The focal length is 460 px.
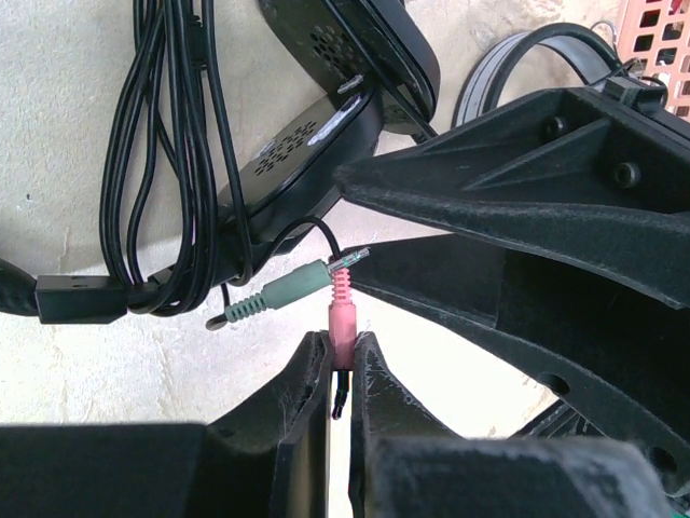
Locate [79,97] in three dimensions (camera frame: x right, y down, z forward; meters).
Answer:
(-0.098, -0.059, 0.175)

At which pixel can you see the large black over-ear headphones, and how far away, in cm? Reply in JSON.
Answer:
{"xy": [358, 55], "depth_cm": 18.4}

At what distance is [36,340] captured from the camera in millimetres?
185

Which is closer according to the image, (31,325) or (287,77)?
(31,325)

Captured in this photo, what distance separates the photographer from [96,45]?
0.575 ft

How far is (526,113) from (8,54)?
0.566 feet

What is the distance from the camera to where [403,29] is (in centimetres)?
17.5

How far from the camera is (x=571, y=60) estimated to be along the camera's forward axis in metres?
0.323

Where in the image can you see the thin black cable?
[170,141]

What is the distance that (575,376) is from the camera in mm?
130

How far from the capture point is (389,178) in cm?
13.1

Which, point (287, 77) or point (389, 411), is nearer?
point (389, 411)

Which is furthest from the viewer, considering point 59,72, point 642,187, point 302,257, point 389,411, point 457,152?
point 302,257

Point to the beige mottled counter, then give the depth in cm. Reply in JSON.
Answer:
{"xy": [13, 86], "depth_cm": 16.4}

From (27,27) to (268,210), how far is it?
0.330 feet

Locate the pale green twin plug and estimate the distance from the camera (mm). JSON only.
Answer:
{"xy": [284, 291], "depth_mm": 137}

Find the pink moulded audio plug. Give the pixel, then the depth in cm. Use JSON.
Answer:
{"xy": [340, 314], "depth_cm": 13.8}

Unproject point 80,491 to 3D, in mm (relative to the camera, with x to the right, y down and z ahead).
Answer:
(-17, 15, 31)

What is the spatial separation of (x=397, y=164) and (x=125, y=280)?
12.0cm

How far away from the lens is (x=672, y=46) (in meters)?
0.369

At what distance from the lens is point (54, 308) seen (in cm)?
15.3

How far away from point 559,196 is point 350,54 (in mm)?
108
